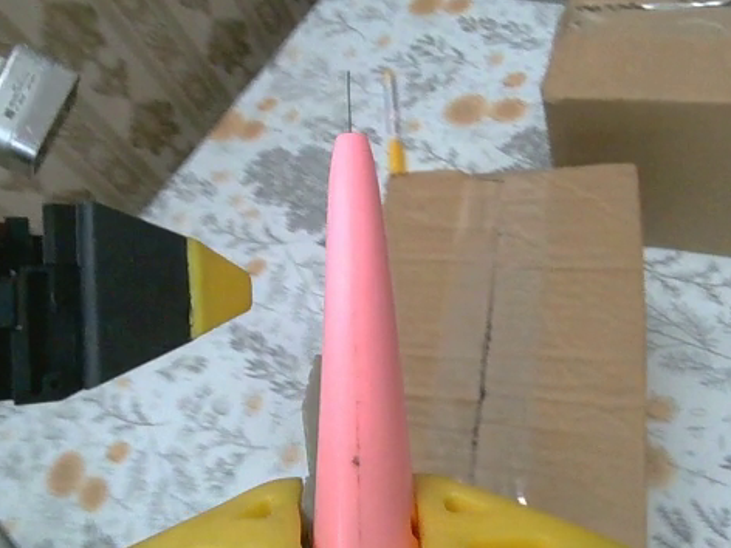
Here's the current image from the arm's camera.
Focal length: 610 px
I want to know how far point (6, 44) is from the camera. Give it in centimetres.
56.6 cm
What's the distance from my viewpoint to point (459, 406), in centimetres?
27.2 cm
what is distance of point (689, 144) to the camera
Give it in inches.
13.6 in
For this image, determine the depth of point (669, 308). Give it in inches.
16.9 in
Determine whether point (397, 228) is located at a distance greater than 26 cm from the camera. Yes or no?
yes
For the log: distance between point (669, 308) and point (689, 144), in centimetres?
13.2 cm
